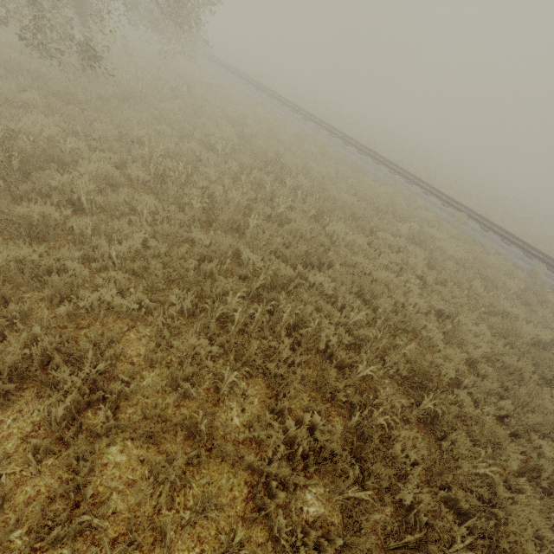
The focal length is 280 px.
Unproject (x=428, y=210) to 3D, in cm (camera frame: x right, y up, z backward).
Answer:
(725, 316, -1323)

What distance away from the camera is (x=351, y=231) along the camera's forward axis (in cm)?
801

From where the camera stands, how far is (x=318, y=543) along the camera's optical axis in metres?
2.76

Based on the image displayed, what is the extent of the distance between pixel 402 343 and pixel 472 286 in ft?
18.6

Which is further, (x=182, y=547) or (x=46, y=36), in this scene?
(x=46, y=36)

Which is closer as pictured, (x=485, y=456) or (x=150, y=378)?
(x=150, y=378)

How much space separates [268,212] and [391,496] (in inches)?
239

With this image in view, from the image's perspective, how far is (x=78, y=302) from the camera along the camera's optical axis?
356 cm

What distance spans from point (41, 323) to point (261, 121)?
45.2 ft

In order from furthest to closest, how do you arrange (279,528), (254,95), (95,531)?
(254,95)
(279,528)
(95,531)

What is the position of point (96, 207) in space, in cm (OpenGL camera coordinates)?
(-342, 132, -524)

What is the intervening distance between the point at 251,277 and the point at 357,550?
3528mm

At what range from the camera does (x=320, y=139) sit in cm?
1434

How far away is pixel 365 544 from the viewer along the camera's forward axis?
2.66 m

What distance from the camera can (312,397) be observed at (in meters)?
4.06

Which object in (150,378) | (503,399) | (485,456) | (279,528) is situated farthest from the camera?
(503,399)

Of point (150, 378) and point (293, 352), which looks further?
point (293, 352)
